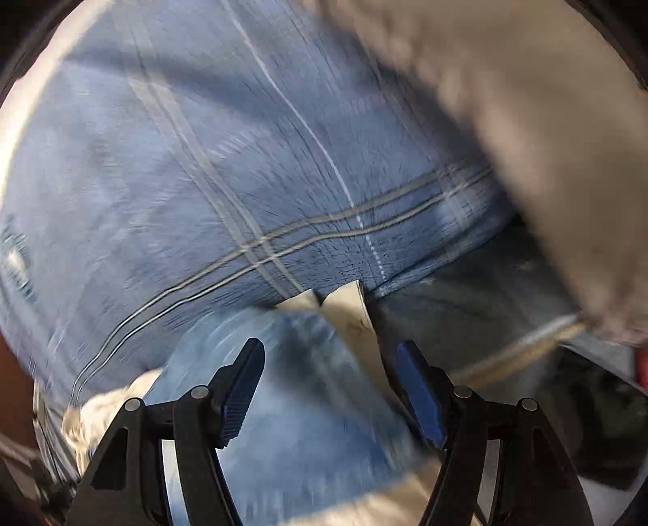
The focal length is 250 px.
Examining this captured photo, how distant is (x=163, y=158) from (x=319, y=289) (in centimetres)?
16.6

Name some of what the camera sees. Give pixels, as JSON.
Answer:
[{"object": "jeans", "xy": [300, 404]}, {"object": "grey blurred cloth", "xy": [546, 141]}]

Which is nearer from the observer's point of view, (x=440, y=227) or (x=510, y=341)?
(x=510, y=341)

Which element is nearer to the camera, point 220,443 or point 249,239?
point 220,443

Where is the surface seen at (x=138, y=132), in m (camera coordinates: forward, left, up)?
(0.128, 0.150, 0.114)

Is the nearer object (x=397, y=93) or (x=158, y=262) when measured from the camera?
(x=397, y=93)

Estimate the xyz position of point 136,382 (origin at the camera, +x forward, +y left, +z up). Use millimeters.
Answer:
(258, 282, -156)

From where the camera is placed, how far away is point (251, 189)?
0.532 feet

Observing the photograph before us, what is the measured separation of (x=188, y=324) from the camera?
0.697ft

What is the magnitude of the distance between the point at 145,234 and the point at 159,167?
0.199 ft

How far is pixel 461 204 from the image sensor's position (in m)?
0.173

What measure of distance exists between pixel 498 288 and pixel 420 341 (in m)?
0.081

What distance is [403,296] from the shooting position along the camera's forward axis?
0.202 m

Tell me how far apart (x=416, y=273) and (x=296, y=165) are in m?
0.130

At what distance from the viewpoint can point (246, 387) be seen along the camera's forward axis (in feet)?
0.295

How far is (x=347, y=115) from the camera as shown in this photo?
0.468 ft

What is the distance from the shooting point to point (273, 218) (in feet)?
0.568

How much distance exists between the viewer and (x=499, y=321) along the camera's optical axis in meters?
0.153
